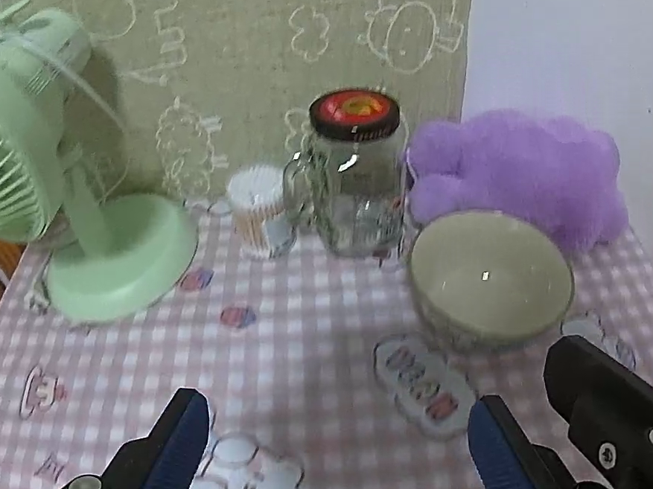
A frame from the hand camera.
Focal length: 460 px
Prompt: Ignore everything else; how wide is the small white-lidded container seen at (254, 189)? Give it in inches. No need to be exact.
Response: 2 in.

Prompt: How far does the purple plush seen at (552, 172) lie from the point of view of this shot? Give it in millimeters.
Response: 372 mm.

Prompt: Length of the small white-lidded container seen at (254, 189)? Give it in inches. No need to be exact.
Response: 3 in.

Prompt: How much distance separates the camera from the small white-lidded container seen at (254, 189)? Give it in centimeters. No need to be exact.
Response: 39 cm.

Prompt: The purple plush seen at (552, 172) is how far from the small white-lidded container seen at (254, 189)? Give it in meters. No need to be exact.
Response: 0.27 m.

